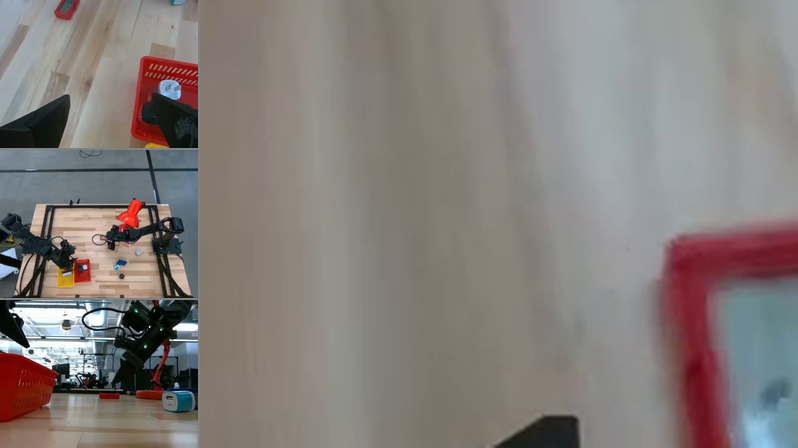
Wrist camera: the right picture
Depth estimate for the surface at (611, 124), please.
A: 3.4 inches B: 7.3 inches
B
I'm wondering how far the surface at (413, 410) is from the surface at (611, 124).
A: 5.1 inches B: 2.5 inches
B
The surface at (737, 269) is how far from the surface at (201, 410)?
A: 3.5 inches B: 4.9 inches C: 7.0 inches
A
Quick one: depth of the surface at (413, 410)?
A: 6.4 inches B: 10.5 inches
A
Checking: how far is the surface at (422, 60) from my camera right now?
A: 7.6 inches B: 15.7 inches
A
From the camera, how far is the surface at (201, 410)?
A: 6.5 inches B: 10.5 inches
A
